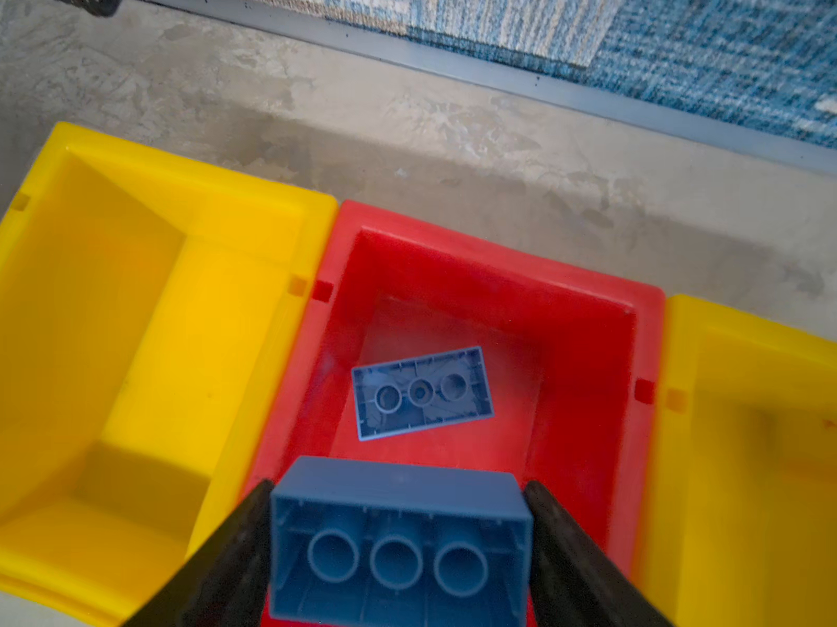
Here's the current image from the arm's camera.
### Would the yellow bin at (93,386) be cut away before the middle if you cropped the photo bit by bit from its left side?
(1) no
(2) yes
2

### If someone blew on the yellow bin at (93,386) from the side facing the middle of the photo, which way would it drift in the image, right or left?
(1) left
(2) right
1

